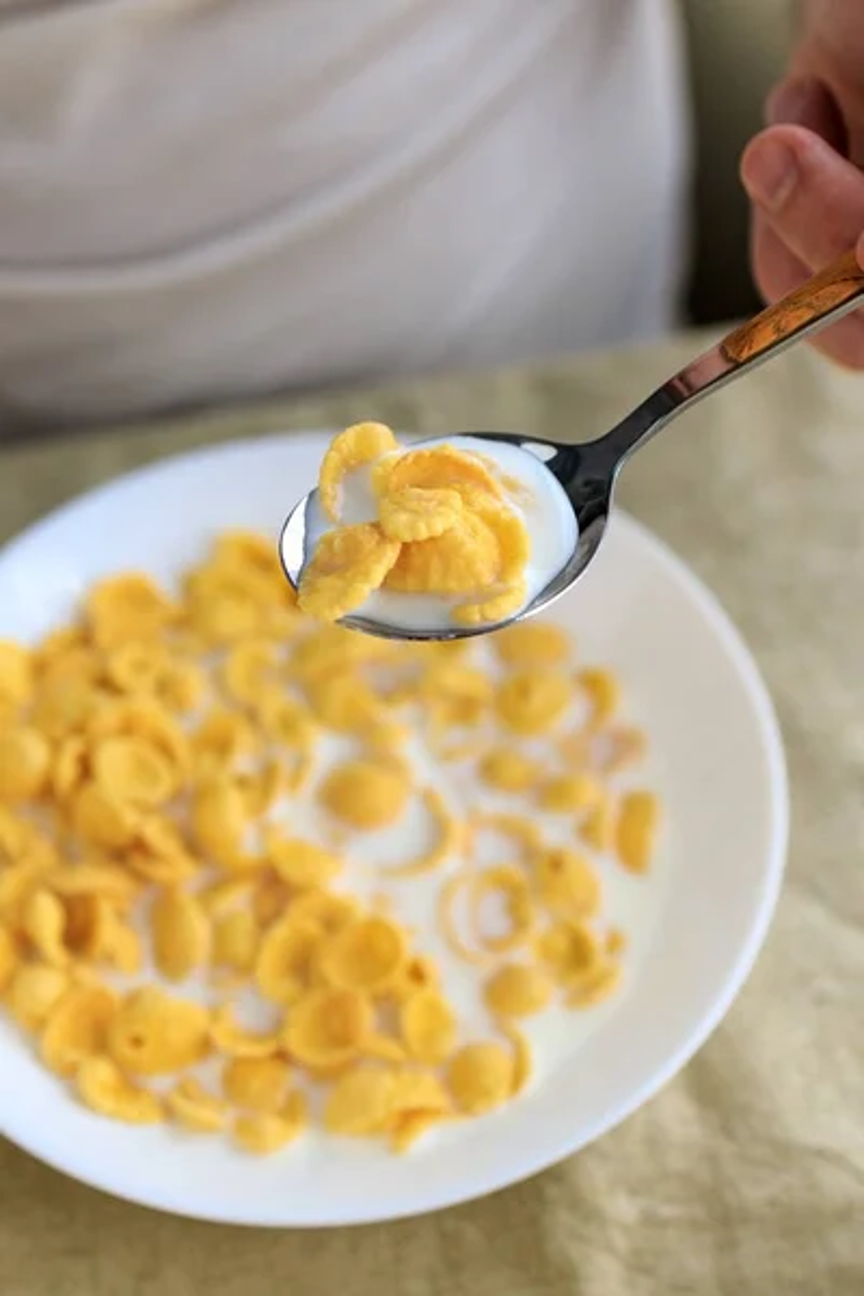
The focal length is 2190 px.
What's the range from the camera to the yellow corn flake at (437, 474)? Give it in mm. Somewhere near 400 millimetres.
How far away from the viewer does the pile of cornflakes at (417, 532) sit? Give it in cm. Somewhere near 38.0 centimetres.
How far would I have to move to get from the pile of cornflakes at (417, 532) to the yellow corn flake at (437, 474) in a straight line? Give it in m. Somewhere around 0.024 metres.
